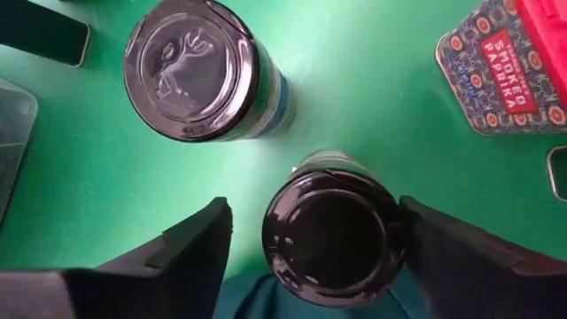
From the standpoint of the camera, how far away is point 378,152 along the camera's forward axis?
0.599 feet

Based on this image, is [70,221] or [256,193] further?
[70,221]

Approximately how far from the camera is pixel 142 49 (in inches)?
3.32

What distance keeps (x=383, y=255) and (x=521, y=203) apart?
14.9 centimetres

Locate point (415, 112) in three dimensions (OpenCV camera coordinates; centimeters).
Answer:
(8.0, -3.0, 17.7)

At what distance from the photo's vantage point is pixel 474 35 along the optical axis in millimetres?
130

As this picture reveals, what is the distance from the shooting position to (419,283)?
89 millimetres

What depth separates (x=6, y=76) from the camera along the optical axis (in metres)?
0.210

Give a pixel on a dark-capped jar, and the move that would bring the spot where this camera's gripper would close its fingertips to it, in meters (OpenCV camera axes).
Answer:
(332, 235), offset (0.003, 0.002, -0.027)

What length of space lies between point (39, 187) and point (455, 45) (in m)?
0.295

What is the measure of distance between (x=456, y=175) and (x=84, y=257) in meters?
0.272

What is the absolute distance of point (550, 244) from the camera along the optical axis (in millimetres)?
175

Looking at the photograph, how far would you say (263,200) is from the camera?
19.5cm

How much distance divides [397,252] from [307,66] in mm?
133

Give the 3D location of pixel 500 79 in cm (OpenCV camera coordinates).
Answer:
(9.5, -3.7, 12.7)

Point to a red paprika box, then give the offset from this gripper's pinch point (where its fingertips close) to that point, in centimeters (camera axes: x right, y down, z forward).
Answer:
[513,72], offset (8.3, -5.6, 0.6)

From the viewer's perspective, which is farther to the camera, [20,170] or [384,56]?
[20,170]

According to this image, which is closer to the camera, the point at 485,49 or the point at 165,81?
the point at 165,81

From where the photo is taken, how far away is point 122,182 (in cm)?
20.7
